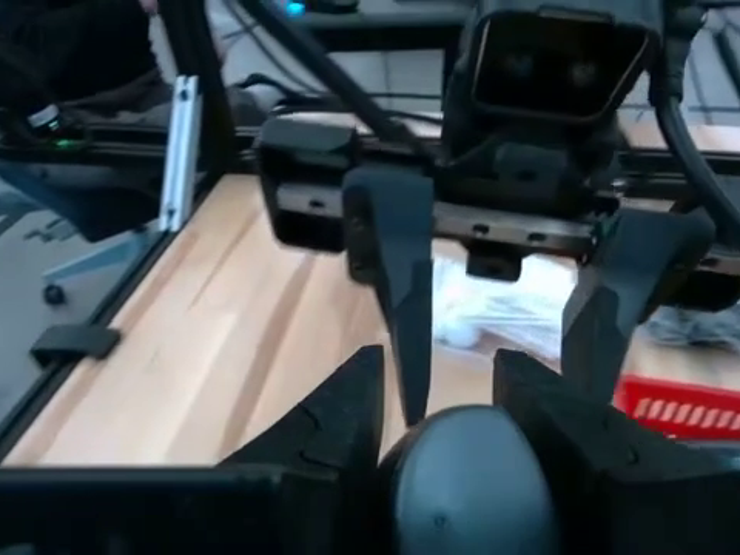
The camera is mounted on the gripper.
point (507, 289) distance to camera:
36.4cm
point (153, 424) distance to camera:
32.9cm
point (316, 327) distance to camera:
38.5cm
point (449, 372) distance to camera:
34.5cm
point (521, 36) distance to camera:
13.8cm
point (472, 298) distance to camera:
37.3cm
